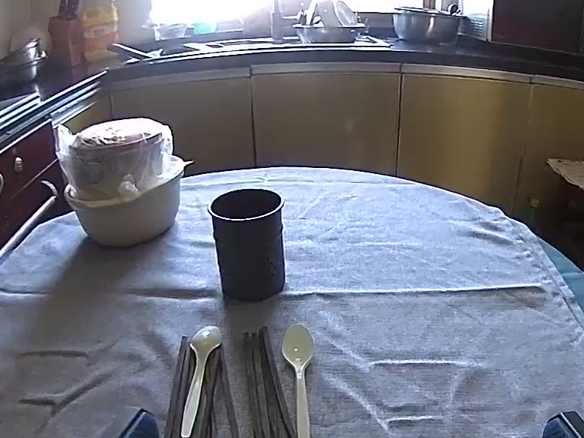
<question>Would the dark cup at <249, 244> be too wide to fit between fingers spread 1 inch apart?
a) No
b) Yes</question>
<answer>b</answer>
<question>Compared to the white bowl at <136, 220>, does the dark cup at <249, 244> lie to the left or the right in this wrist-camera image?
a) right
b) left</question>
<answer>a</answer>
